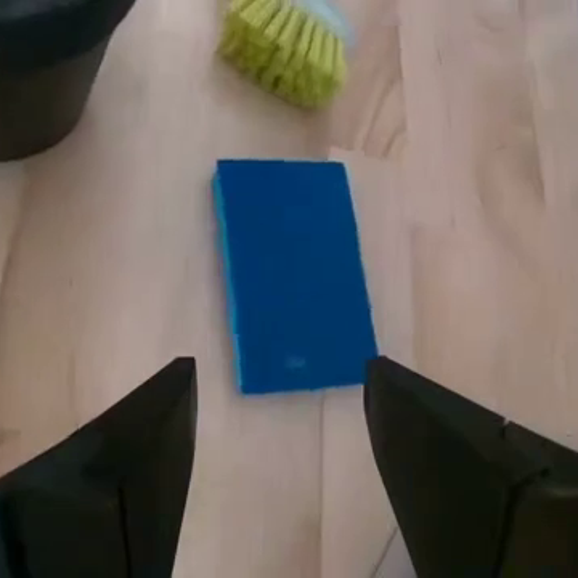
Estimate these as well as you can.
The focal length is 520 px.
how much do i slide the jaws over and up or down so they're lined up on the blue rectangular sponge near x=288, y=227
Right by 1.2 centimetres; up by 0.4 centimetres
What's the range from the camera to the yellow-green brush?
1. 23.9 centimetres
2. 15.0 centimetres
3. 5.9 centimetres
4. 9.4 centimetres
1.
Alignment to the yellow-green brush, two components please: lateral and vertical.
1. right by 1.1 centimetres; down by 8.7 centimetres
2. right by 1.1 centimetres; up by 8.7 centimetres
2.
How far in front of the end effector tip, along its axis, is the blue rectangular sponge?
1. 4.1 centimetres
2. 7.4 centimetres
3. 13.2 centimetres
3.
